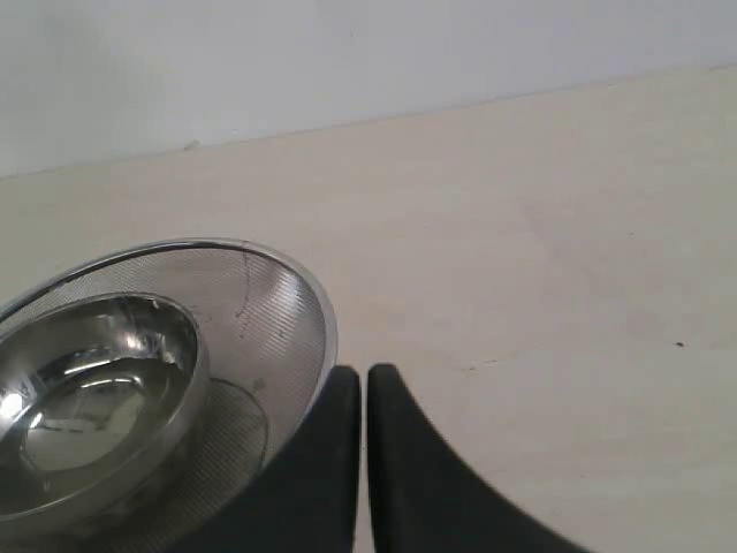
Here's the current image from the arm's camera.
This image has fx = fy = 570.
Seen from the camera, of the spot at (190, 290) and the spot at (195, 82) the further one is the spot at (195, 82).
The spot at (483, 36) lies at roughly 0.62 metres from the camera.
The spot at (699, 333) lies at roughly 0.34 metres from the camera.
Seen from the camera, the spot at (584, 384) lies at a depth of 0.32 metres.
